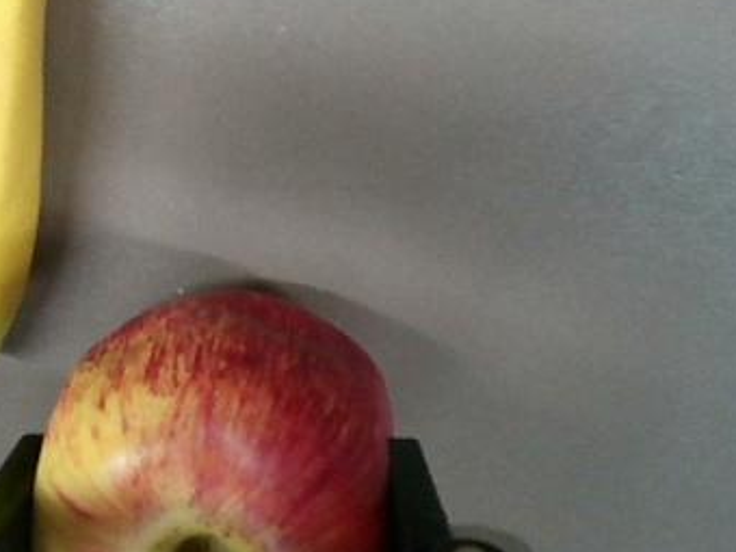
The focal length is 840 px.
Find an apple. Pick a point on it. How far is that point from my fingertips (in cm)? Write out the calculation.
Where the fingertips would meet: at (218, 506), depth ≈ 16.4 cm
Apple: at (213, 477), depth ≈ 12.8 cm
Forward = object depth - fingertip depth = 12.8 - 16.4 = -3.6 cm
Right of the fingertips ≈ 0.1 cm
Down from the fingertips ≈ -1.8 cm
Total distance = sqrt(forward^2 + right^2 + down^2) = sqrt((-3.6)^2 + 0.1^2 + (-1.8)^2) = 4.0 cm
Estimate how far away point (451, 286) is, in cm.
18.5
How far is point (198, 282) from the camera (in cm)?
18.7
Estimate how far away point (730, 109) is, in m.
0.177
